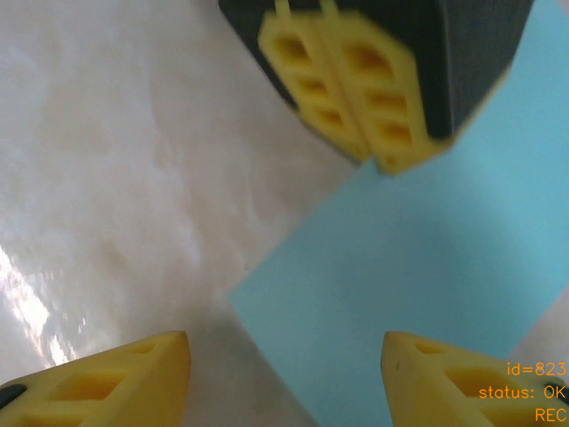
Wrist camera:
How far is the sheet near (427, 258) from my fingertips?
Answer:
0.066 metres
